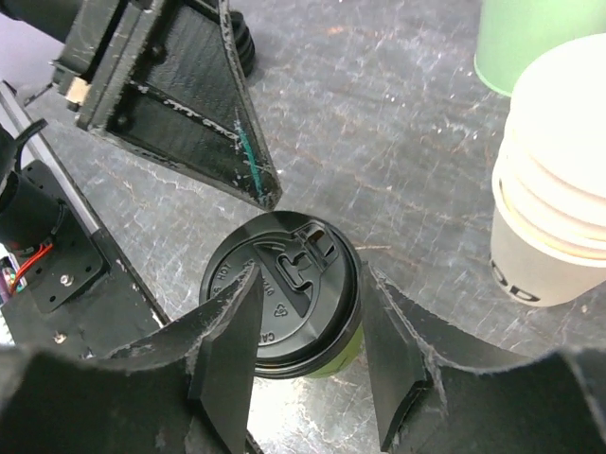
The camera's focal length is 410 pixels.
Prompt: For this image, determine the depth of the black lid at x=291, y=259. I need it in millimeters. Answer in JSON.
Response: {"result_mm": 213}

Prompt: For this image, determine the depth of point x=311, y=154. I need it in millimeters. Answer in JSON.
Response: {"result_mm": 394}

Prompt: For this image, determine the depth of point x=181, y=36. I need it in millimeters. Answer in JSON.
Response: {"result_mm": 160}

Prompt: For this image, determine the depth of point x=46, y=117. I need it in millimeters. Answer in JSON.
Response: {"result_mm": 536}

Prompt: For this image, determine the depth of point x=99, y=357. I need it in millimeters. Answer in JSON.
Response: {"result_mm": 345}

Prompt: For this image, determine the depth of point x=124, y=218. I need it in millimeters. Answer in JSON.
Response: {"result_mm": 417}

